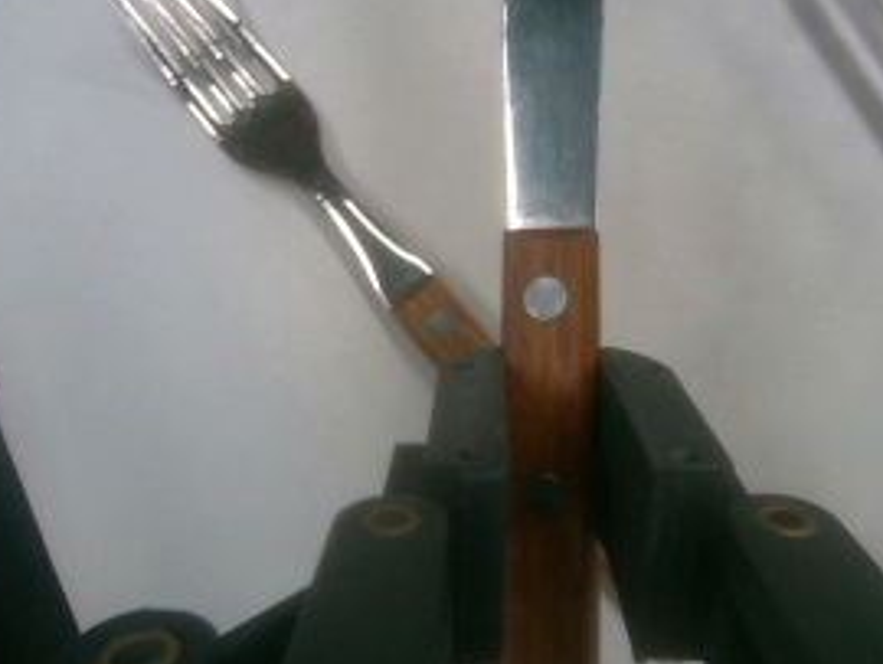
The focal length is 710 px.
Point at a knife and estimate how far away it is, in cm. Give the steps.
Location: (551, 11)
Opposite edges: (503, 356), (595, 356)
Span in the image = 595 - 503 = 92 px
Real span ≈ 1.1 cm
Depth = focal length * real span / span in the image = 710 * 1.1 / 92 = 8.5 cm
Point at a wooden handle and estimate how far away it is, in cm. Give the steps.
Location: (436, 318)
Opposite edges: (418, 346), (462, 308)
Span in the image = sqrt((462 - 418)^2 + (346 - 308)^2) = 58 px
Real span ≈ 1.3 cm
Depth = focal length * real span / span in the image = 710 * 1.3 / 58 = 15.9 cm
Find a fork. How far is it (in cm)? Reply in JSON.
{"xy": [230, 80], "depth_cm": 17.8}
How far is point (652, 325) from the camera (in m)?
0.170
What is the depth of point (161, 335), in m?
0.168
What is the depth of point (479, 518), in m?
0.069
